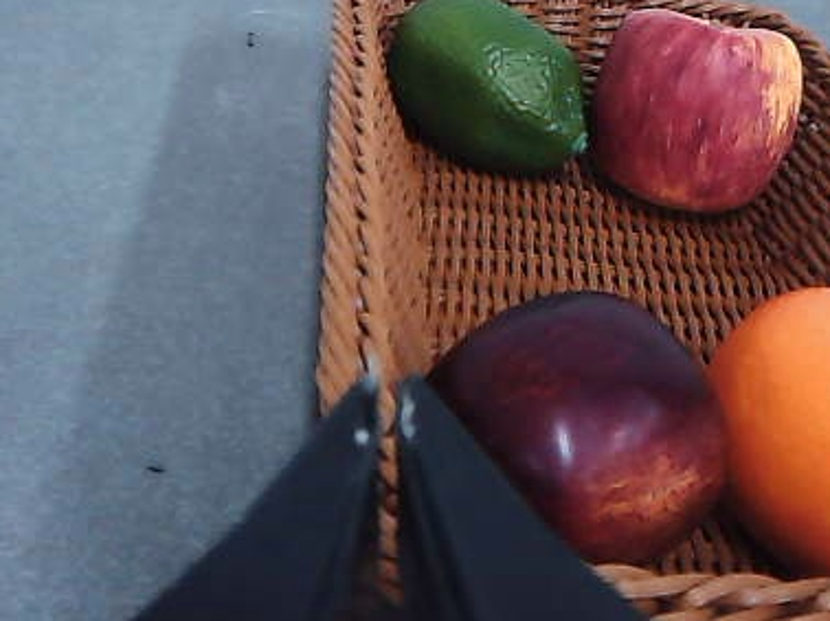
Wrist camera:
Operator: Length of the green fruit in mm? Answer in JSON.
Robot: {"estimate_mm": 83}
